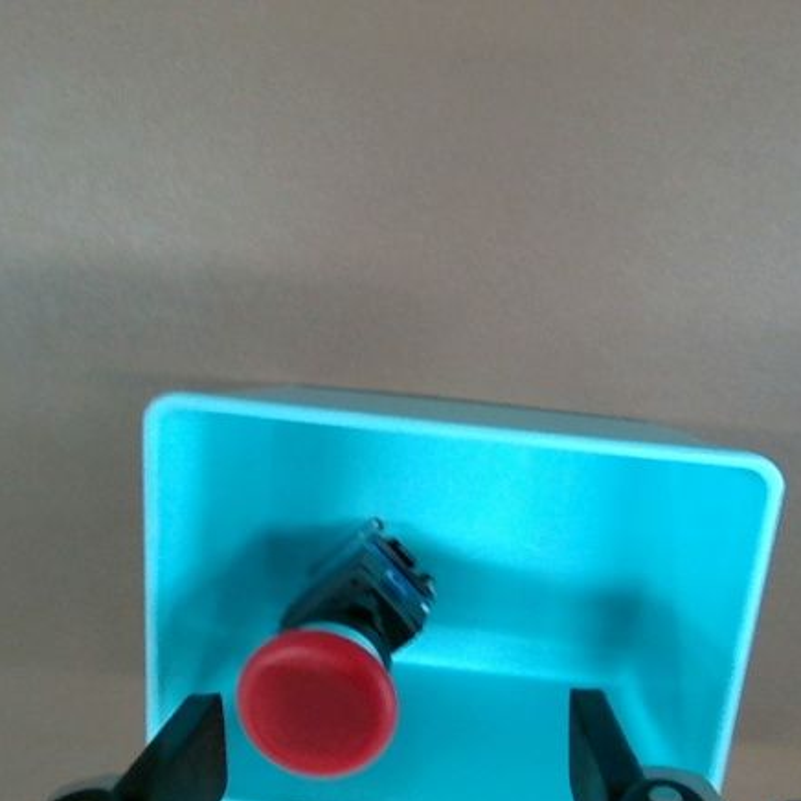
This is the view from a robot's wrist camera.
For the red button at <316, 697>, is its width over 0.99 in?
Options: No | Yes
Yes

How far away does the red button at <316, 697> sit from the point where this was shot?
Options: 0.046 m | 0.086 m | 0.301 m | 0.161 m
0.161 m

